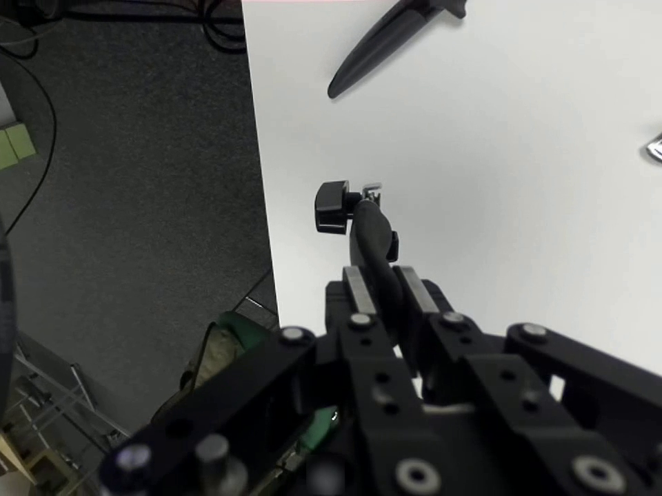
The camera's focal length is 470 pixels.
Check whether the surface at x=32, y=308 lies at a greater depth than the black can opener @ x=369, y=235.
Yes.

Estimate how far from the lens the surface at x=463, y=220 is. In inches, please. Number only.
17.1

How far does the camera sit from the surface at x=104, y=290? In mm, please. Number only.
2688

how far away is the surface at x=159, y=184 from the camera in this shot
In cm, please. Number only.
190.1

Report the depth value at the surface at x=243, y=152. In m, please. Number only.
1.567

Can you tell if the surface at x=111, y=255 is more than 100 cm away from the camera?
Yes.

